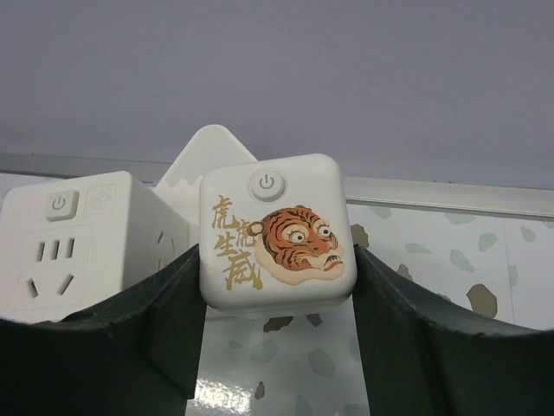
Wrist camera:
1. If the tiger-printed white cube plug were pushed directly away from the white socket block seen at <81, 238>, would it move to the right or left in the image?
Right.
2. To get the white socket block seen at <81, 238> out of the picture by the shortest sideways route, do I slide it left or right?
Left.
